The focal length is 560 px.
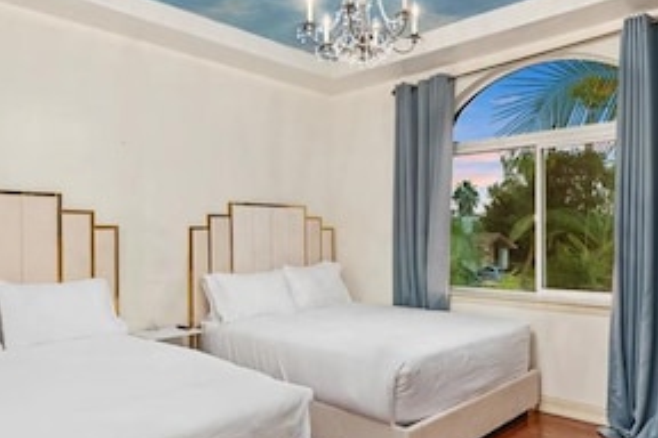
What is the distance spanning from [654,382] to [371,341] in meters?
1.63

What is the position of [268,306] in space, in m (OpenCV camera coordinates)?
(-0.43, 0.66, 4.13)

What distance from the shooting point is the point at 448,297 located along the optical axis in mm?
4209

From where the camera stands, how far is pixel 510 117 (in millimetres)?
4222

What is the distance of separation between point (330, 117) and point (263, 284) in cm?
184

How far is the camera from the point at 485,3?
12.1 ft

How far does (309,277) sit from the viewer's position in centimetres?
457

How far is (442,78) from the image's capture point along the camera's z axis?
4291 millimetres

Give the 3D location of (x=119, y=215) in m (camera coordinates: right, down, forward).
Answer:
(-1.38, -0.01, 3.82)

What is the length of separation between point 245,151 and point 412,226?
1.46 m

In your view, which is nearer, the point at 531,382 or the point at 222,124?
the point at 531,382

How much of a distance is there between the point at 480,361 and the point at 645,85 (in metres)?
1.83

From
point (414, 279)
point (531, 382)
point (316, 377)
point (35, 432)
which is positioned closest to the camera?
point (35, 432)

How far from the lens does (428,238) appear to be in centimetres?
430

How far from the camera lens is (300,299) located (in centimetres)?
437

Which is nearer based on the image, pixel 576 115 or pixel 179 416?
pixel 179 416

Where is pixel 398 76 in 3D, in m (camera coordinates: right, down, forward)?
(0.59, -1.15, 4.68)

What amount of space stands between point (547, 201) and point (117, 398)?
3164mm

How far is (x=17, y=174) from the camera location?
3395 mm

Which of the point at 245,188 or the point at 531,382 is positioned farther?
the point at 245,188

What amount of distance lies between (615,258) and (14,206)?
3.54 meters

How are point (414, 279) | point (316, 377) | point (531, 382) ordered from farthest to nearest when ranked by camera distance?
point (414, 279), point (531, 382), point (316, 377)

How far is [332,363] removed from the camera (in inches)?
115
